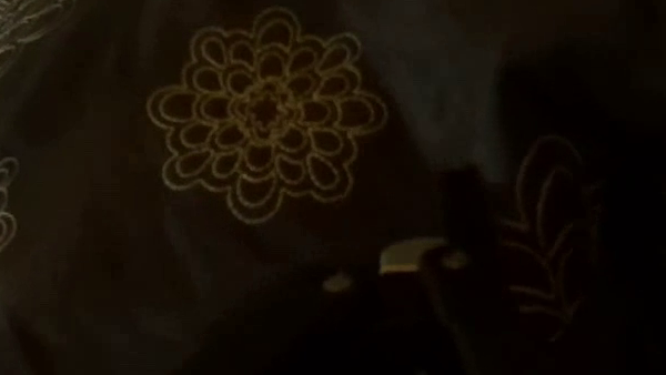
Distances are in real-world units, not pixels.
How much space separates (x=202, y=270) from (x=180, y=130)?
1.34 inches

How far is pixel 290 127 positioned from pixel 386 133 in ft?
0.08

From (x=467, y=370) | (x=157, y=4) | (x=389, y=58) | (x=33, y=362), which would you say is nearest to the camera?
(x=467, y=370)

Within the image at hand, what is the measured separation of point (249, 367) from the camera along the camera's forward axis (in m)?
0.10

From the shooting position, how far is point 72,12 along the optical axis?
0.778 feet

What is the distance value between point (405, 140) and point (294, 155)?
0.083ft

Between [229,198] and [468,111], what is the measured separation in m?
0.06

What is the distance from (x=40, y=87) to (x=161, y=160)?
2.16 inches

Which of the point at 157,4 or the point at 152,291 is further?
the point at 157,4

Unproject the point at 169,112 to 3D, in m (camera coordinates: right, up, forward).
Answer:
(-0.038, 0.017, 0.191)

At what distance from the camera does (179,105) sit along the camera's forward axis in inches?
7.51

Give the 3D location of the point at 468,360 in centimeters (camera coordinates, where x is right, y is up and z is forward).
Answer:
(1.6, -2.0, 9.6)

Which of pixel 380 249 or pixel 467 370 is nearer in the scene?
pixel 467 370

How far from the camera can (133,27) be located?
21.0 centimetres

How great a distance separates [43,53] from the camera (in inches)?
9.08

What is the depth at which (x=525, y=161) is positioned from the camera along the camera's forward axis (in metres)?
0.14

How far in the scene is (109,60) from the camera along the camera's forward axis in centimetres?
21.0

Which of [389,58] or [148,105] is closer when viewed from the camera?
[389,58]

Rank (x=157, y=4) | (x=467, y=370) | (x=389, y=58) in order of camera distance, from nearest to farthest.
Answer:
(x=467, y=370) < (x=389, y=58) < (x=157, y=4)

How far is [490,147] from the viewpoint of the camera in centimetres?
14.7

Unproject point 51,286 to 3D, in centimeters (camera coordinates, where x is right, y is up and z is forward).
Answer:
(-6.2, -2.2, 18.8)

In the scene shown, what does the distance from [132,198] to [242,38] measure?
1.73 inches

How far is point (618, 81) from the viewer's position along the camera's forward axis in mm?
140
